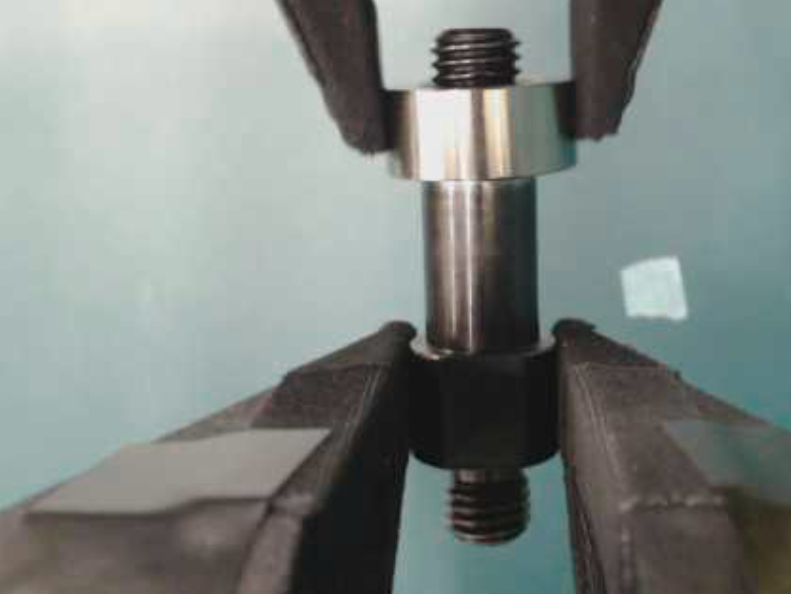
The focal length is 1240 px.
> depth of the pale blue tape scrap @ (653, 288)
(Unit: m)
0.236 meters
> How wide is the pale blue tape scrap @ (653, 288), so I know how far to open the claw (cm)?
1.2 centimeters
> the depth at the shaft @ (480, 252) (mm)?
151 millimeters
